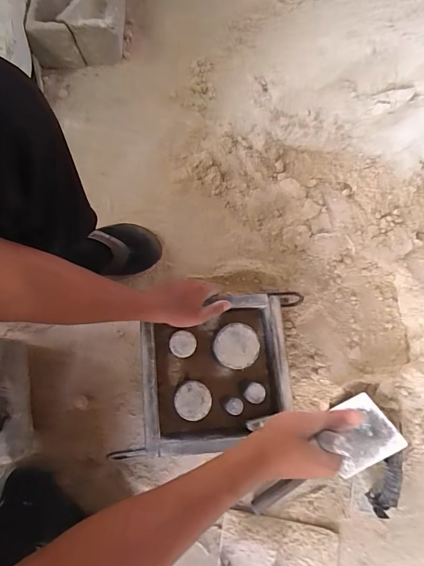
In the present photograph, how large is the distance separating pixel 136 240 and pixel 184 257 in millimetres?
106

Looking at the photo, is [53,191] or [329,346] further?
[329,346]

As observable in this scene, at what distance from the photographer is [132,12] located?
85.6 centimetres

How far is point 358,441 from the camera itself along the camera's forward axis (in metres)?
0.668

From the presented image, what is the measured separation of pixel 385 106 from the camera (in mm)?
685

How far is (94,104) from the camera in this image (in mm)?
773

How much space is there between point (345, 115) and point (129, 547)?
75.8 centimetres

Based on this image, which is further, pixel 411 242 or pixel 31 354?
pixel 411 242

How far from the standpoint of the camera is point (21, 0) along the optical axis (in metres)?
0.710

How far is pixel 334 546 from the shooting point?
661 mm

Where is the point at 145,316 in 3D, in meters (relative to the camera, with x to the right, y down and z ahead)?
(-0.100, 0.049, 0.528)

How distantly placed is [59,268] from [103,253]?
0.289 metres

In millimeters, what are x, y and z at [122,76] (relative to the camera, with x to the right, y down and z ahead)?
(-207, -472, 798)

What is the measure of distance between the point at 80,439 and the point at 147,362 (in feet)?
0.761

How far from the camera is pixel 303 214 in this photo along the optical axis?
744 millimetres

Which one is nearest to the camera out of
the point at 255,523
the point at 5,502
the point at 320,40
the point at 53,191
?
the point at 53,191

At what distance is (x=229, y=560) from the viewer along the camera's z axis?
2.090 feet

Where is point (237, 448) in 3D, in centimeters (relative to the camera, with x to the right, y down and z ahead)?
(2.7, 17.7, 39.2)

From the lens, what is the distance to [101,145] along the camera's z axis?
76.8 cm

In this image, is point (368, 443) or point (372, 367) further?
point (372, 367)

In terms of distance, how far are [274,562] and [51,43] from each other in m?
1.096

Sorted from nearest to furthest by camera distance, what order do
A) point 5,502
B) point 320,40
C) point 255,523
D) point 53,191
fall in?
point 53,191
point 5,502
point 255,523
point 320,40

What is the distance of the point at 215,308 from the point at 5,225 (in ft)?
1.132
